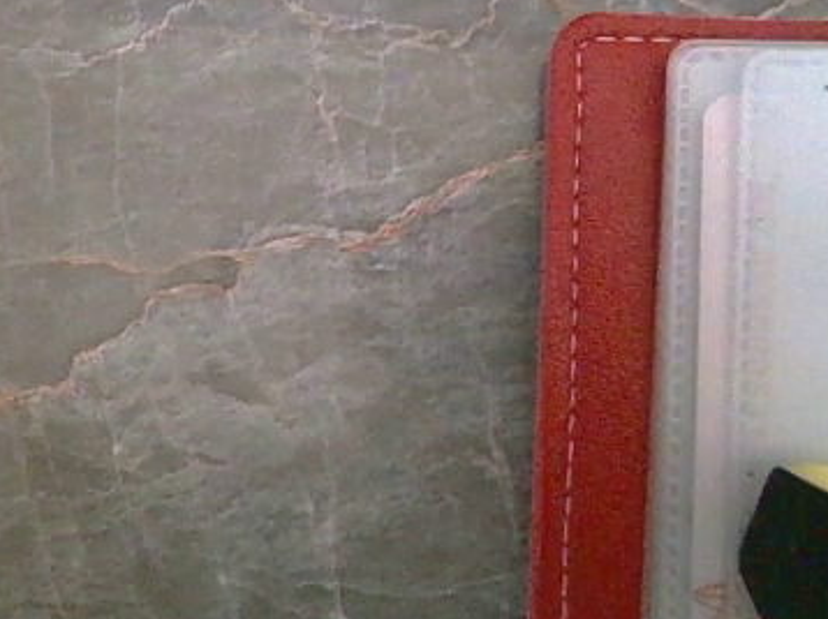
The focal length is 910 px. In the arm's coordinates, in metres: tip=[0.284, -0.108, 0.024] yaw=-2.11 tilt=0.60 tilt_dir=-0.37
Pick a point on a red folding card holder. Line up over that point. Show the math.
Red folding card holder: at (604, 75)
Going straight down, the gripper lands at: (328, 485)
Offset right in the picture ~ 0.034 m
Offset up in the picture ~ 0.048 m
Picture right, in the arm's axes = (cos(yaw), sin(yaw)) = (cos(-2.11), sin(-2.11)) = (-0.513, -0.858)
Picture up, in the arm's axes = (-sin(yaw), cos(yaw)) = (0.858, -0.513)
Move = offset right * picture right + offset up * picture up = 0.034 * (-0.513, -0.858) + 0.048 * (0.858, -0.513) = (0.024, -0.054) m
New position = tip + move = (0.284, -0.108) + (0.024, -0.054) = (0.308, -0.162) m
Distance to move = sqrt(0.024**2 + (-0.054)**2) = 0.059 m
Already lined up (within 0.02 m)? 0.059 >= 0.02, so no
